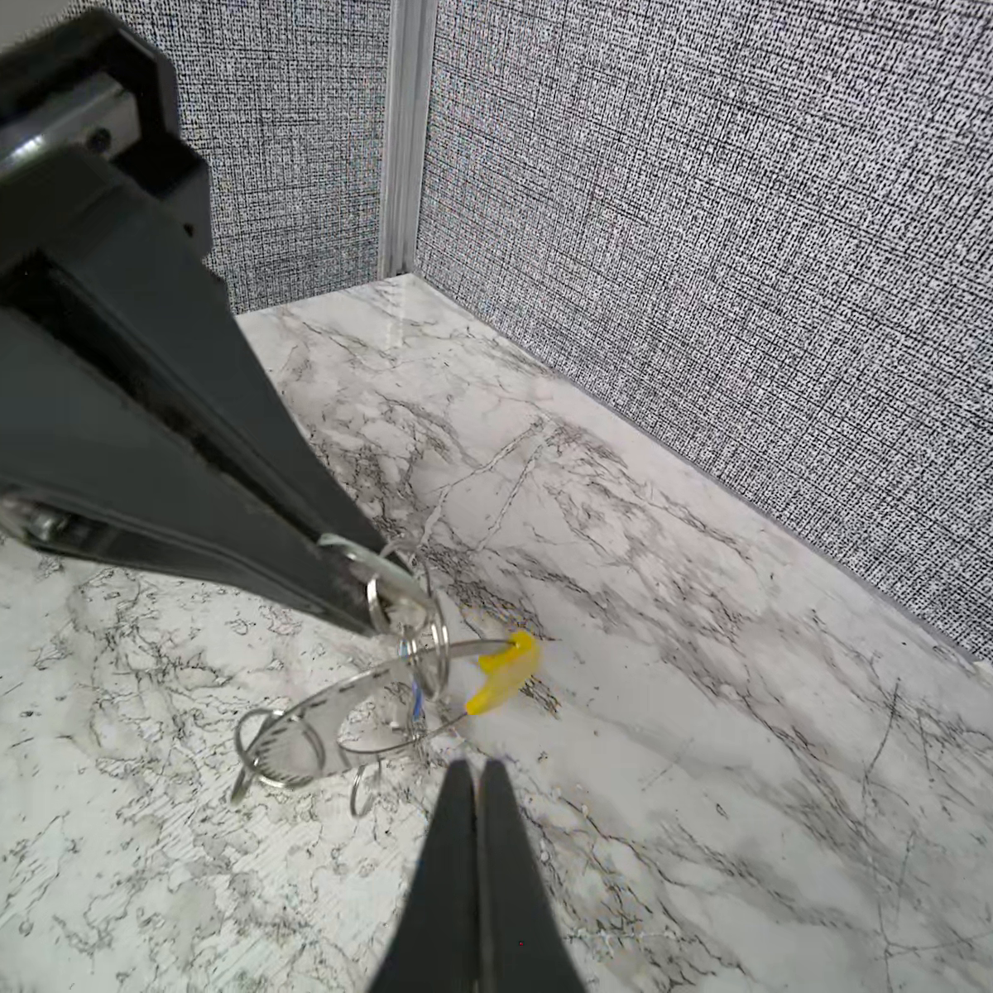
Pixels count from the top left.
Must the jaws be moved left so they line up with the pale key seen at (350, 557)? Yes
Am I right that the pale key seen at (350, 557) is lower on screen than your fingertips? No
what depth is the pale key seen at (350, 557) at Roughly 10.6 cm
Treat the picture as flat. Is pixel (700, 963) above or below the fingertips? Below
